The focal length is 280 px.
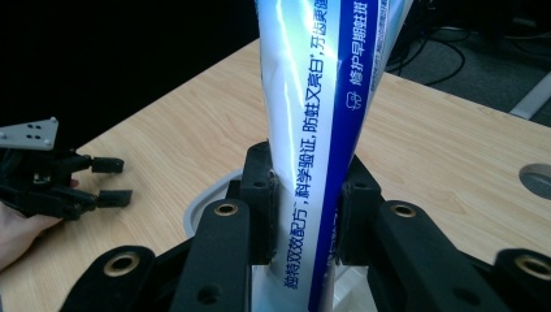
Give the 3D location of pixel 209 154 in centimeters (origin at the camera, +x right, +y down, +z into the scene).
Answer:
(-9.5, -0.3, 41.4)

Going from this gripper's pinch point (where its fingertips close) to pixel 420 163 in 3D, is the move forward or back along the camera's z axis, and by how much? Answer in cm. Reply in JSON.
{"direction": "forward", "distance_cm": 23.0}

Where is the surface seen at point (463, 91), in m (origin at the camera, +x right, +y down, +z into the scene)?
(0.886, -0.302, 1.320)

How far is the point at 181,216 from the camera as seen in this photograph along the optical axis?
0.352m

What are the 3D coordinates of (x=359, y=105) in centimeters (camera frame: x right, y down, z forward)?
(2.2, -1.3, 7.4)

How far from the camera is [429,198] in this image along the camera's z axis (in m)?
0.311

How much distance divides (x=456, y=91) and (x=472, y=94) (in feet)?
0.210

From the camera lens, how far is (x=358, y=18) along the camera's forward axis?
0.068 m

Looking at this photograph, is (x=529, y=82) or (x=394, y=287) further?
(x=529, y=82)

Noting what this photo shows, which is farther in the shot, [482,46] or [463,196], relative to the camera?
[482,46]

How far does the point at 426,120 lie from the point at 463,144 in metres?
0.057

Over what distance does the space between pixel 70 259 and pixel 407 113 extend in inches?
18.72

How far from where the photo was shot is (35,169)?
317mm

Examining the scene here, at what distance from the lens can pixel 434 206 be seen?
0.304 meters

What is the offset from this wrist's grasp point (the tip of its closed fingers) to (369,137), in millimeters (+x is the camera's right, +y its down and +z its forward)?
(120, -32, 271)

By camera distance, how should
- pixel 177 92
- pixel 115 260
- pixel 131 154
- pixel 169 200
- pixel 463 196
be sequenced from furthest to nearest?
1. pixel 177 92
2. pixel 131 154
3. pixel 169 200
4. pixel 463 196
5. pixel 115 260

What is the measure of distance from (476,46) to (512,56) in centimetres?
17.5

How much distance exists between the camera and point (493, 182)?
309 mm

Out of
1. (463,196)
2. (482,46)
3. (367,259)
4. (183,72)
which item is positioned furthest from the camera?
(482,46)

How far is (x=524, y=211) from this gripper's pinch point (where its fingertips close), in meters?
0.302

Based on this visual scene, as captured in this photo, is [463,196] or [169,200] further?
[169,200]

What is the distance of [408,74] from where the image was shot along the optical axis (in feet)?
4.822

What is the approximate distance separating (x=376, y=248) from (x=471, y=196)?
0.298 m

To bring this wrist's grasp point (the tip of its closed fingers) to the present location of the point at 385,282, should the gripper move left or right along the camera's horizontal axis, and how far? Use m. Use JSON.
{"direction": "right", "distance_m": 0.017}

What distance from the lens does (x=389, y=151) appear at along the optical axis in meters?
0.362

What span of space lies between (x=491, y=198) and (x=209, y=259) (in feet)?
1.130

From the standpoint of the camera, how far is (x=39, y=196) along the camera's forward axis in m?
0.303
